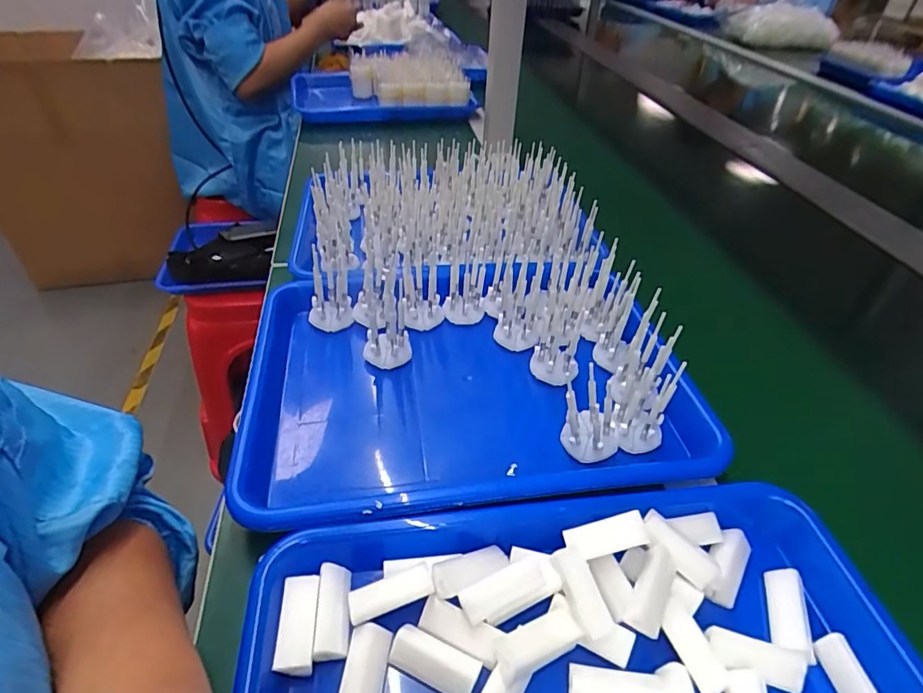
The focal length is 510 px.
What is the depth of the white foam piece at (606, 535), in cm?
29.3
